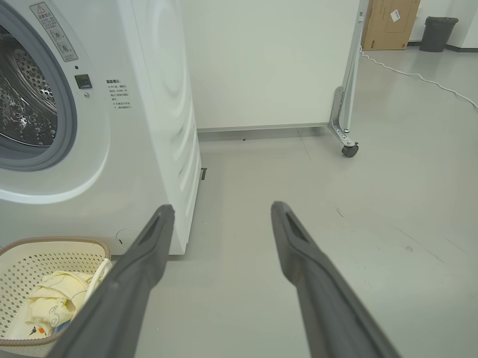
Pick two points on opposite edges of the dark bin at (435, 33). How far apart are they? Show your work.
Real span ≈ 23.9 cm
Opposite edges: (424, 30), (449, 37)
Span in the image = √((449 − 424)² + (37 − 30)²) = 26 px
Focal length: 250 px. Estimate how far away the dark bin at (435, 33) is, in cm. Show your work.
Depth = focal length × real span ÷ span in the image = 250 × 23.9 ÷ 26 = 229.8 cm
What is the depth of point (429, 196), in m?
0.761
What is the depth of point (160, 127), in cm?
46.1
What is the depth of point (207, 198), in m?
0.838
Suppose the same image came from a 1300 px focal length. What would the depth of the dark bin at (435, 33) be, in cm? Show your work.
Depth = focal length × real span ÷ span in the image = 1300 × 23.9 ÷ 26 = 1195.0 cm
